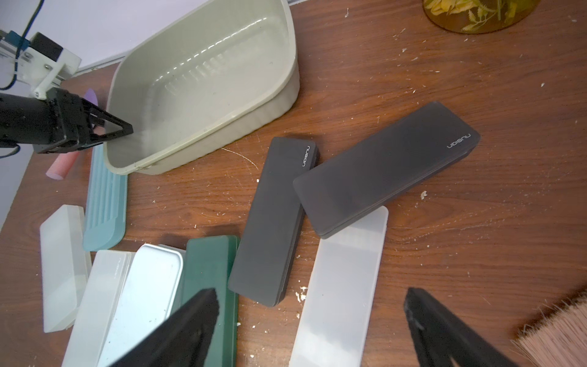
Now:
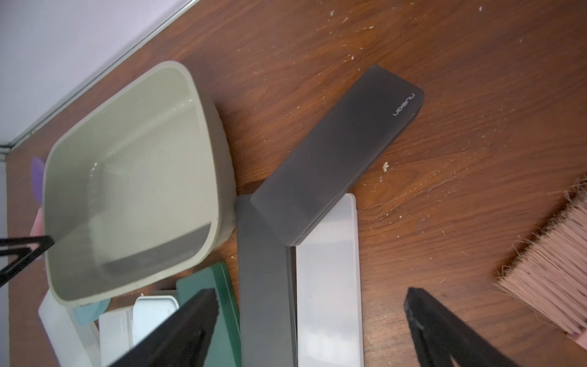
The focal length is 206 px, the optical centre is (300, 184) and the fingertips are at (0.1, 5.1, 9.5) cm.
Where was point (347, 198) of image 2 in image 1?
[382, 211]
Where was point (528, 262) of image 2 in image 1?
[553, 328]
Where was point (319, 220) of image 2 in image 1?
[352, 221]
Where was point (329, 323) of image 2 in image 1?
[332, 328]
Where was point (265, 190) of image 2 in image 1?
[307, 178]
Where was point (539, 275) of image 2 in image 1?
[563, 345]
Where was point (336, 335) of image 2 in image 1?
[337, 343]
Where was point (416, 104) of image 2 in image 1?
[470, 144]
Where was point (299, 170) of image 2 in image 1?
[344, 170]
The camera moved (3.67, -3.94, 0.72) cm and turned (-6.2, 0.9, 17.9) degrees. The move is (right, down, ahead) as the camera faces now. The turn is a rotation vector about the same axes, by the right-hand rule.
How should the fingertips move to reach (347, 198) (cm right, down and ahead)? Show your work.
Match in image 1: (382, 211)
Lens distortion: small
With the camera's turn undone = (382, 211) rotated by (6.2, -0.9, -17.9) degrees = (379, 163)
Parallax in y = 163 − 198 = -35 px
Pixels from centre = 163 − 184 = -21 px
Depth = (focal length × move down − pixels from centre × move ahead) ÷ parallax = (206 × (-3.94) − (-21) × 0.72) ÷ (-35) = (-811.64 − (-15.12)) ÷ (-35) = -796.52 ÷ (-35) = 22.8 cm
Right of the camera = (x − centre x) × depth ÷ focal length = (347 − 300) × 22.8 ÷ 206 = 5.2 cm
Down from the camera = (y − centre y) × depth ÷ focal length = (198 − 184) × 22.8 ÷ 206 = 1.5 cm
Offset = (right, down, depth) − fingertips = (5.2, 1.5, 22.8) − (0.1, 5.1, 9.5) = (5.1, -3.6, 13.3) cm
Between the fingers? no
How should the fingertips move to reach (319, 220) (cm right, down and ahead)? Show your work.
Match in image 1: (352, 221)
Lens distortion: small
With the camera's turn undone = (352, 221) rotated by (6.2, -0.9, -17.9) degrees = (353, 182)
Parallax in y = 182 − 220 = -38 px
Pixels from centre = 182 − 184 = -2 px
Depth = (focal length × move down − pixels from centre × move ahead) ÷ parallax = (206 × (-3.94) − (-2) × 0.72) ÷ (-38) = (-811.64 − (-1.44)) ÷ (-38) = -810.2 ÷ (-38) = 21.3 cm
Right of the camera ≈ 1.9 cm
Down from the camera ≈ 3.5 cm
Offset = (right, down, depth) − fingertips = (1.9, 3.5, 21.3) − (0.1, 5.1, 9.5) = (1.8, -1.6, 11.8) cm
Between the fingers? no
